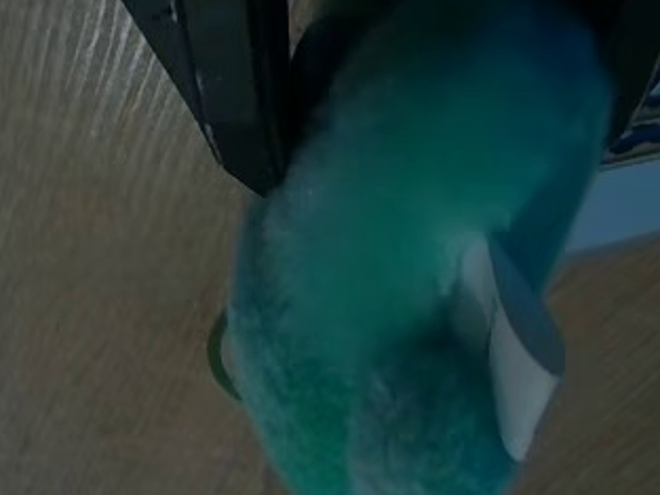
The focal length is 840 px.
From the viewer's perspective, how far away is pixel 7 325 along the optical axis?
22.1 centimetres

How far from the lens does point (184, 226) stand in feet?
0.647

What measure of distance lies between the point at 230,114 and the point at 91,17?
88mm

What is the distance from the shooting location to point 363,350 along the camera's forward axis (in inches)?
3.44

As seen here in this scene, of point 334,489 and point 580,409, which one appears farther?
point 580,409

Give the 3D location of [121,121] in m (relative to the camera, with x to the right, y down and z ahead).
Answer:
(-0.043, -0.026, 0.172)

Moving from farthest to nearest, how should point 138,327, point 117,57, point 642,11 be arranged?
point 138,327
point 117,57
point 642,11

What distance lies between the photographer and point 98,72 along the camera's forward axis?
16.4 cm

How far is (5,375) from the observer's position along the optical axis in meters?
0.238

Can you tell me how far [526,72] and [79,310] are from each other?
0.168 metres

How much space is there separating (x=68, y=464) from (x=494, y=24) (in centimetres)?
24.2

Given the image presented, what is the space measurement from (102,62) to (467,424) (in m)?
0.113

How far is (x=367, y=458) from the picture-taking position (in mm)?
88

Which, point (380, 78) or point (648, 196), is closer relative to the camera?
point (380, 78)

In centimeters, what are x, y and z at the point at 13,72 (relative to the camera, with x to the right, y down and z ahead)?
(-6.2, -3.4, 16.4)

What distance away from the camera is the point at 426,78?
7.8 cm

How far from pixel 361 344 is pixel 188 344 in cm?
15.1

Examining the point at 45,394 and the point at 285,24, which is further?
the point at 45,394

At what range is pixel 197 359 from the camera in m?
0.235

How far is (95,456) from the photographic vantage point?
0.273 meters

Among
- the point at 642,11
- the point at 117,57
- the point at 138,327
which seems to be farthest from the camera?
the point at 138,327

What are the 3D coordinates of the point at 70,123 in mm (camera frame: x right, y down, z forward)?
(-53, -25, 173)
